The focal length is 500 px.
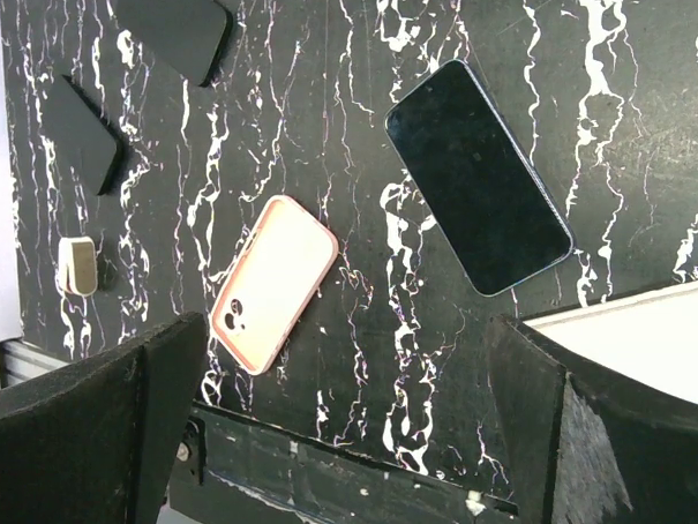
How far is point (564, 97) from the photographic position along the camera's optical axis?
294 mm

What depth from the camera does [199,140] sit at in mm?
469

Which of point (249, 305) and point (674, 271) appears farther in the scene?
point (249, 305)

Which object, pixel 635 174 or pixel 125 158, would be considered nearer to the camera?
pixel 635 174

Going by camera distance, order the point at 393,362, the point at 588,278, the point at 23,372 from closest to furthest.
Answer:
1. the point at 588,278
2. the point at 393,362
3. the point at 23,372

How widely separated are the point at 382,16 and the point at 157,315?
365mm

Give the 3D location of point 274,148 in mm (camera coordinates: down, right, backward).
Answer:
(-94, -62, -420)

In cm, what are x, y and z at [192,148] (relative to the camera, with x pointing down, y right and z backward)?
(-10.6, -14.7, -47.5)

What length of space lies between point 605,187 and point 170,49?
400 millimetres

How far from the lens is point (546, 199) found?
30.1cm

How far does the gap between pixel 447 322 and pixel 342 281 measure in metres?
0.092

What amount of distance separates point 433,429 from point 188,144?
0.336 metres

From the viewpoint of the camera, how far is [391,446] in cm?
38.4

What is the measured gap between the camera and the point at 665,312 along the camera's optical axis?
10.72 inches

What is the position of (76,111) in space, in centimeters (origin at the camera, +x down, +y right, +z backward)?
(-16.6, -30.0, -56.2)

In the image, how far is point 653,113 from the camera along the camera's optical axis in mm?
269

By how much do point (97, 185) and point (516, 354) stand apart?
54.3 centimetres

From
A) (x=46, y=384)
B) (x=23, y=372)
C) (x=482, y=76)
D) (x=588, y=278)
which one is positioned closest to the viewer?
(x=46, y=384)

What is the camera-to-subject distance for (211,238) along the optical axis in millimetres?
472

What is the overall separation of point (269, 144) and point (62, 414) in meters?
0.363

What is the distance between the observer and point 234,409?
1.565 ft

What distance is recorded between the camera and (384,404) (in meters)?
0.384

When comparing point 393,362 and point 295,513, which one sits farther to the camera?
point 295,513
